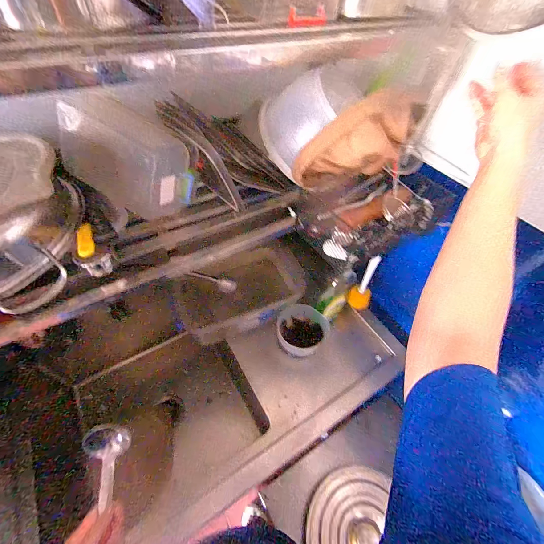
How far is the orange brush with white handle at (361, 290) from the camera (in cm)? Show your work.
Opposite edges: (372, 257), (357, 310)
Real size ≈ 16.6 cm
Size in the image = √((372 − 357)² + (310 − 257)²) = 55 px
Focal length ≈ 270 px
Depth = focal length × real size / size in the image = 270 × 16.6 / 55 = 81.5 cm
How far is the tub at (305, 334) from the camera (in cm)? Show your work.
Opposite edges: (300, 303), (300, 357)
Real size ≈ 16.4 cm
Size in the image = 357 − 303 = 54 px
Depth = focal length × real size / size in the image = 270 × 16.4 / 54 = 82.0 cm
